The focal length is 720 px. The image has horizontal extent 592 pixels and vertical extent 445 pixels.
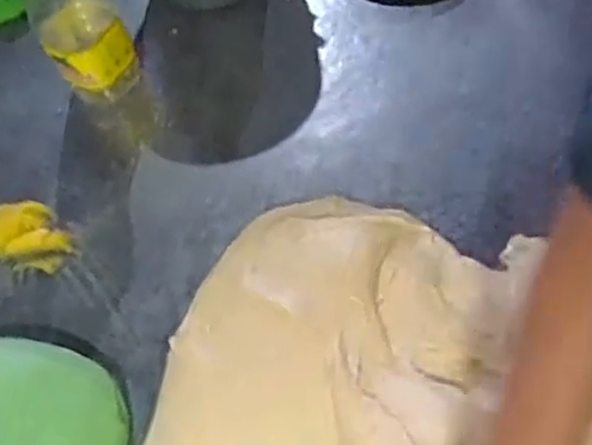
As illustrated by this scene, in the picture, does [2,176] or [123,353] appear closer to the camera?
[123,353]

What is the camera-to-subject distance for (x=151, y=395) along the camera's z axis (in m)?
0.64

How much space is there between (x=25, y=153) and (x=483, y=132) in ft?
1.57

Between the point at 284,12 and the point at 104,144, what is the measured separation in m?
0.26

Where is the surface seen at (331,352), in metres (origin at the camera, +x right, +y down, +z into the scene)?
(0.028, 0.099, 0.560)

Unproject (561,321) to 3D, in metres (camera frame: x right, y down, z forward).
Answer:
(0.147, 0.055, 0.393)

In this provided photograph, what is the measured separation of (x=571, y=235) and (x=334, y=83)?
1.433 ft

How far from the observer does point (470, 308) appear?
1.918 feet

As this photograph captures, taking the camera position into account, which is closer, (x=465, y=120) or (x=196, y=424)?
(x=196, y=424)

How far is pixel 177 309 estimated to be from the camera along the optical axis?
0.67 meters

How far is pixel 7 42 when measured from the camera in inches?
33.88

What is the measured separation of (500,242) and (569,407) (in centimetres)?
27.9

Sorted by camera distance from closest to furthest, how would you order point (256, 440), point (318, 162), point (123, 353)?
point (256, 440) < point (123, 353) < point (318, 162)

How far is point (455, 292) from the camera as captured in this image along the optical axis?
23.36 inches

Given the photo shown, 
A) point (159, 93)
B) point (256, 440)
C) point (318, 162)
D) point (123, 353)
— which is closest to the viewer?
point (256, 440)

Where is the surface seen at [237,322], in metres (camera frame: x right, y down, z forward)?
(-0.047, 0.081, 0.597)

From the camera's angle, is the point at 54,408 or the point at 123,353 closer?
the point at 54,408

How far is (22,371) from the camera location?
1.960ft

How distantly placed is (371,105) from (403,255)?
0.21 m

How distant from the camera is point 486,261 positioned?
0.65m

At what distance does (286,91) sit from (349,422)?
17.47 inches

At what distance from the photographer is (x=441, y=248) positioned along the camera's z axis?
2.051ft

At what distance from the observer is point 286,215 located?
65.6 centimetres
